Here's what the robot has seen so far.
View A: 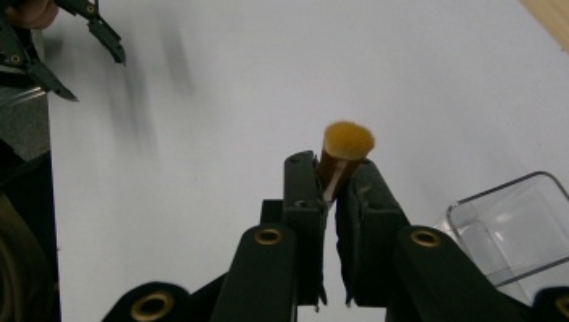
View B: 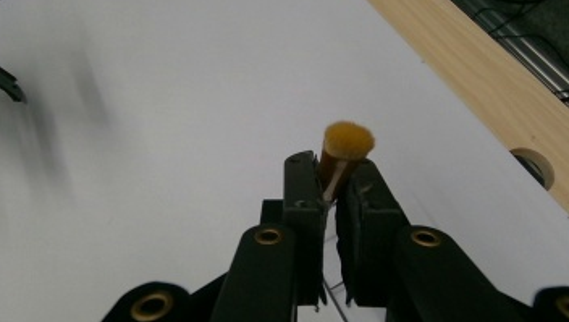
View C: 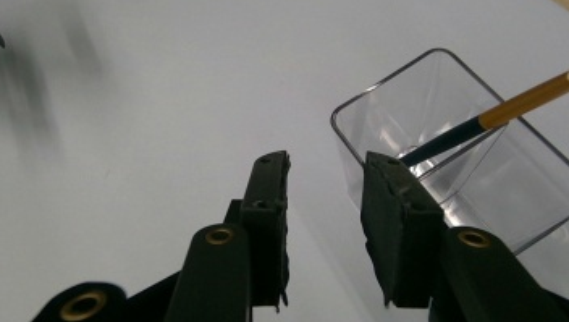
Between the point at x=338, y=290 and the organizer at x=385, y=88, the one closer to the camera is the organizer at x=385, y=88.
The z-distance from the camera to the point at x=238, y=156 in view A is 330 mm.
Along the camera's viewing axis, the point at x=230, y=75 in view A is 370 mm out.
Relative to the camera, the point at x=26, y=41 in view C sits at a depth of 389 mm.
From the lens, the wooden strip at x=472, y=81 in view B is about 385 mm away.
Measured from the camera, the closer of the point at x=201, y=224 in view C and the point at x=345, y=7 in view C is the point at x=201, y=224 in view C.
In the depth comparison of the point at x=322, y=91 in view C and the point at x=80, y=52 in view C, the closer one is the point at x=322, y=91 in view C.
